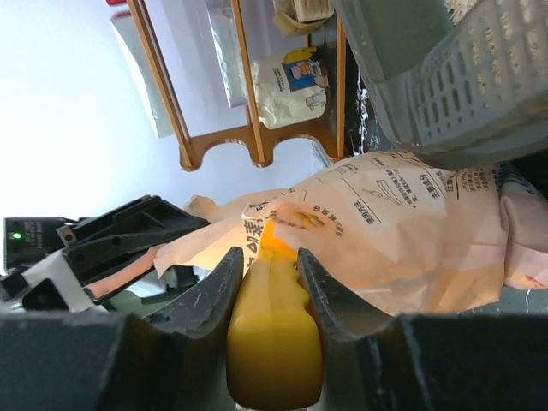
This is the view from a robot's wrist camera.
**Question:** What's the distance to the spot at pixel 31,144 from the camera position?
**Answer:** About 0.723 m

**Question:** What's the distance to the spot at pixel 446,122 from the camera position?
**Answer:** About 0.188 m

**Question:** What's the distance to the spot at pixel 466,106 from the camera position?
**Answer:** About 0.172 m

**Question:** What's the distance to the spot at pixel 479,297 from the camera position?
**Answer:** About 0.244 m

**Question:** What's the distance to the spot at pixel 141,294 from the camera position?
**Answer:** About 0.620 m

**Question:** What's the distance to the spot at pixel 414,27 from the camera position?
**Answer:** About 0.258 m

